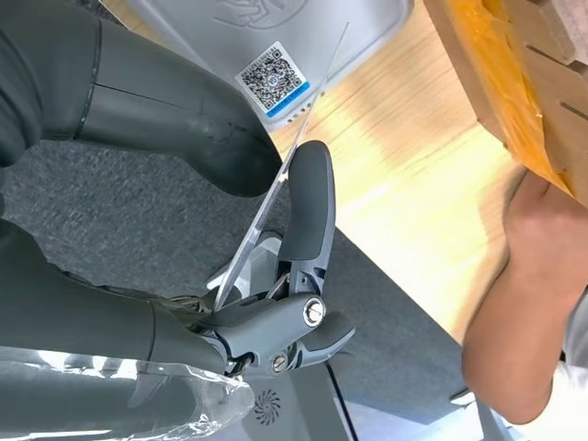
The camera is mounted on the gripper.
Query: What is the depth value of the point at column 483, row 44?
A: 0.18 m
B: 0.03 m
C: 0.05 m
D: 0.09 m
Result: A
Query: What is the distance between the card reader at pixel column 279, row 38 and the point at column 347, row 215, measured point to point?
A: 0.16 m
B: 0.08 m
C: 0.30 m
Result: A
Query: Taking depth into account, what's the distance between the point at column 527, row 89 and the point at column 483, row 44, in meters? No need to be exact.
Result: 0.03 m
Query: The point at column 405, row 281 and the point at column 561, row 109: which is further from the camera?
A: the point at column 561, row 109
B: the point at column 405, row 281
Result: B
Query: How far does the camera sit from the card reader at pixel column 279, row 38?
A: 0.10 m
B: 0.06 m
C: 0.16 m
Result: C
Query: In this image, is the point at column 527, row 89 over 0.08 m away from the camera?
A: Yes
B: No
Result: A
